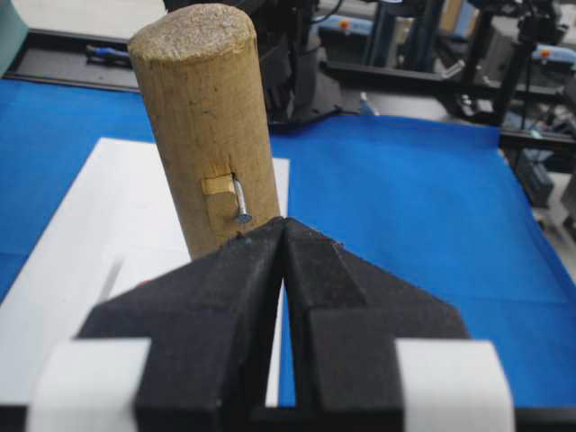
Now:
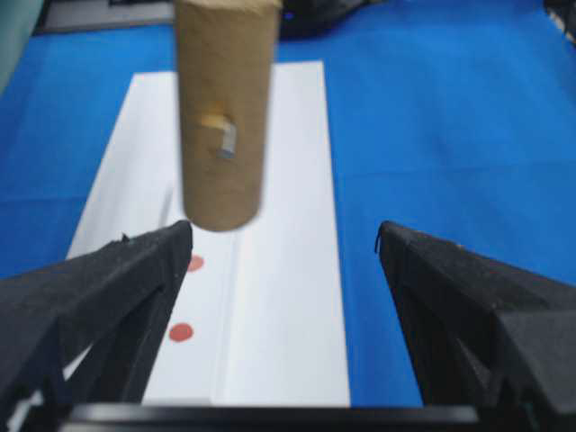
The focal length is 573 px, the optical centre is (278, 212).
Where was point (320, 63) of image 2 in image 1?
[287, 162]
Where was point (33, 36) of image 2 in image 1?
[4, 79]
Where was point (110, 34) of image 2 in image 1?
[82, 93]
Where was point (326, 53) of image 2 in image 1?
[294, 153]
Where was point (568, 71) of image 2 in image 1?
[515, 211]
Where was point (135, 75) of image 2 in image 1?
[101, 139]
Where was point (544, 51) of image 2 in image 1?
[495, 188]
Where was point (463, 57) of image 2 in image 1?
[421, 180]
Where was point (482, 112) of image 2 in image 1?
[434, 237]
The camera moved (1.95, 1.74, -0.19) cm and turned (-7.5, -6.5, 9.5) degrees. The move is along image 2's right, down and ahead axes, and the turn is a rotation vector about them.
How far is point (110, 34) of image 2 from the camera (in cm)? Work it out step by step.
In image 1: (82, 93)
Lens distortion: small
Without the rotation = (82, 93) rotated by (7.5, 6.5, -9.5) degrees = (124, 47)
Shift in x = 124 − 110 = 14 px
Pixels from centre = 124 − 278 = -154 px
Depth = (focal length × move right − pixels from centre × move ahead) ÷ shift = (573 × 1.95 − (-154) × (-0.19)) ÷ 14 = (1117.35 − 29.26) ÷ 14 = 1088.09 ÷ 14 = 77.7 cm
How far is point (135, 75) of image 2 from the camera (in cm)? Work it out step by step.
In image 1: (101, 139)
Lens distortion: small
Without the rotation = (101, 139) rotated by (7.5, 6.5, -9.5) degrees = (151, 90)
Shift in x = 151 − 135 = 16 px
Pixels from centre = 151 − 278 = -127 px
Depth = (focal length × move right − pixels from centre × move ahead) ÷ shift = (573 × 1.95 − (-127) × (-0.19)) ÷ 16 = (1117.35 − 24.13) ÷ 16 = 1093.22 ÷ 16 = 68.3 cm
